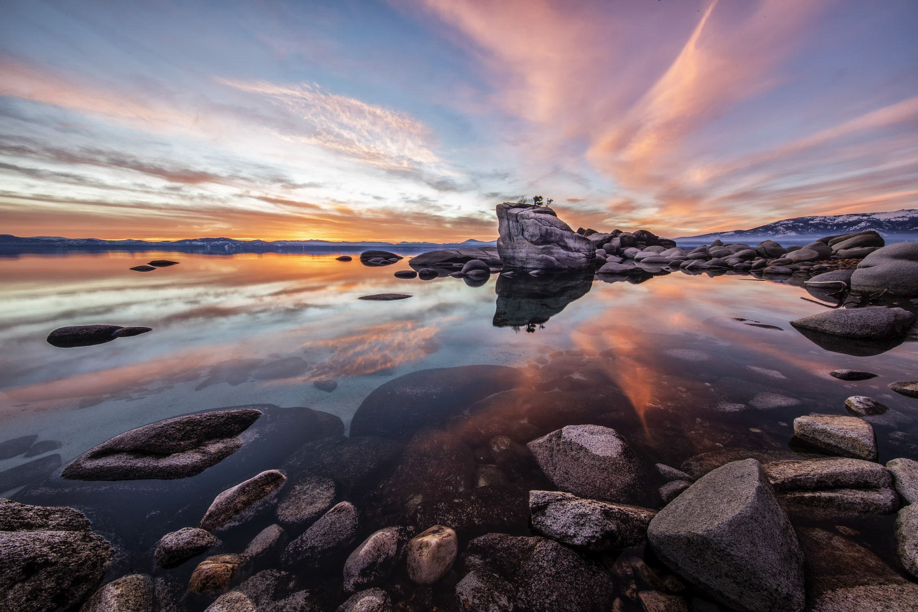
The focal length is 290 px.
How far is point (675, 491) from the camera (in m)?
2.951
